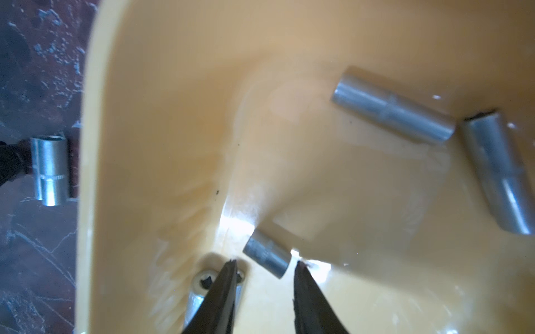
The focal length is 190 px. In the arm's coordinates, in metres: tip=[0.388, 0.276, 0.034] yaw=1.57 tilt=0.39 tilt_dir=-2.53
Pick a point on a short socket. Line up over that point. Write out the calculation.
Short socket: at (265, 257)
Where the gripper would land: (268, 259)
Gap right in the image ≈ -0.001 m
Gap up in the image ≈ 0.001 m
Image right, in the arm's axes = (cos(yaw), sin(yaw)) = (cos(1.57), sin(1.57)) = (0.001, 1.000)
Image up, in the arm's axes = (-sin(yaw), cos(yaw)) = (-1.000, 0.001)
Move = gap right · image right + gap up · image up = -0.001 · (0.001, 1.000) + 0.001 · (-1.000, 0.001) = (-0.001, -0.001) m
New position = tip + move = (0.388, 0.276) + (-0.001, -0.001) = (0.387, 0.275) m
Length of the move = √((-0.001)² + (-0.001)²) = 0.001 m
Lined up to begin with (within 0.02 m)? 0.001 < 0.02, so yes
